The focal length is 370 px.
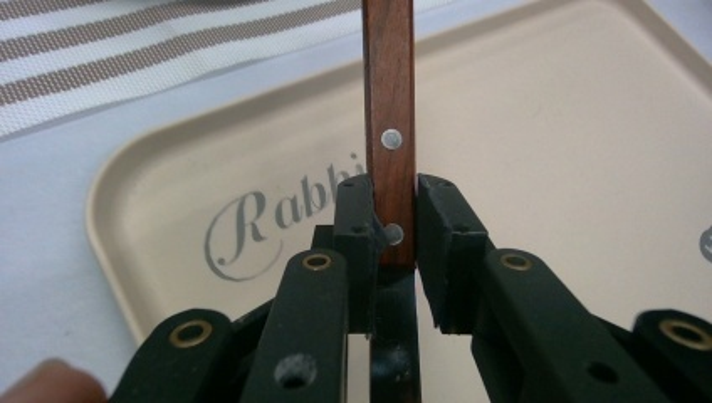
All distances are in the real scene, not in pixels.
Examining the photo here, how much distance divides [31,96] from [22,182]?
0.039 m

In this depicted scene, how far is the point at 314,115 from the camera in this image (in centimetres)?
17.2

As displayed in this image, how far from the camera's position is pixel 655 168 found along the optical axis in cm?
21.9

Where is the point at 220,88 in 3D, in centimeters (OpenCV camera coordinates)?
(-6.4, -5.3, 17.1)

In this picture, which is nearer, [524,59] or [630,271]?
[630,271]

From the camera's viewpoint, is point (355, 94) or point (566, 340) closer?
point (566, 340)

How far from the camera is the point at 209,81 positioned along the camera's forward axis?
0.560 ft

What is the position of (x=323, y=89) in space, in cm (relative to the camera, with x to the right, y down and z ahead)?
(-1.6, -5.4, 17.7)

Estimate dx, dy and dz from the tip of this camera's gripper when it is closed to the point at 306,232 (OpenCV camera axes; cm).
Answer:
(-3.0, 1.1, 3.8)

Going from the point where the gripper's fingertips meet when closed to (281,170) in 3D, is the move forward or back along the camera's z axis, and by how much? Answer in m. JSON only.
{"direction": "forward", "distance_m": 0.046}

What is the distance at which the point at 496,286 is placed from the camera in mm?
68

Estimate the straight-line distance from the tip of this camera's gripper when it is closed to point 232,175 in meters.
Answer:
0.074

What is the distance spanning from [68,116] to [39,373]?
0.097m

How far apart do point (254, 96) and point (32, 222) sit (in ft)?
0.309

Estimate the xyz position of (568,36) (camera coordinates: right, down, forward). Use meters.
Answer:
(0.148, -0.116, 0.252)

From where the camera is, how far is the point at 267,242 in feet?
0.474

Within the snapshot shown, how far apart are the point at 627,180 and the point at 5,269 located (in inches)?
11.46

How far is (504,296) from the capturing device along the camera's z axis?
65 millimetres

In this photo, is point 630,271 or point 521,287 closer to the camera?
point 521,287

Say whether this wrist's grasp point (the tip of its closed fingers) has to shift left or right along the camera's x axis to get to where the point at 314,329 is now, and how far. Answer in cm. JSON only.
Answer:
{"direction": "left", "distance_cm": 1.6}

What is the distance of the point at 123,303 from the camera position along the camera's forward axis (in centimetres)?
11.7

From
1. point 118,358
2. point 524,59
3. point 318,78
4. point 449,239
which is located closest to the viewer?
point 449,239

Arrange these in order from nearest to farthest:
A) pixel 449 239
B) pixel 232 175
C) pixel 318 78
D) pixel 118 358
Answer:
pixel 449 239 → pixel 118 358 → pixel 232 175 → pixel 318 78

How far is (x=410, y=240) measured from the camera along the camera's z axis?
99mm

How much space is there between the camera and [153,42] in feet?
0.564

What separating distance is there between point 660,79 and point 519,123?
0.138 metres
